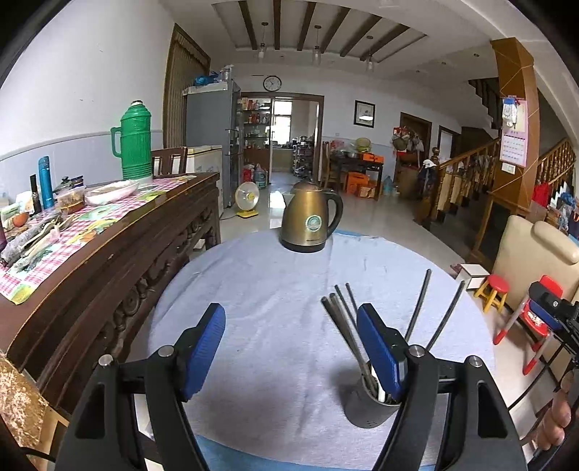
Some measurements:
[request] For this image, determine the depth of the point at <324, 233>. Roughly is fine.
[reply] 72 centimeters.
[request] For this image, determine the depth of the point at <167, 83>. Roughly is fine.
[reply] 172 centimeters.
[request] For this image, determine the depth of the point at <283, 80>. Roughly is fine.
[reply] 365 centimeters.
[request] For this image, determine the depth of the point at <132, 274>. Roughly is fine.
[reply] 36 centimeters.
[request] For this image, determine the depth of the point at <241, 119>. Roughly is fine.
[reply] 358 centimeters.
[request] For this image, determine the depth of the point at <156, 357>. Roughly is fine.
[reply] 7 centimeters.
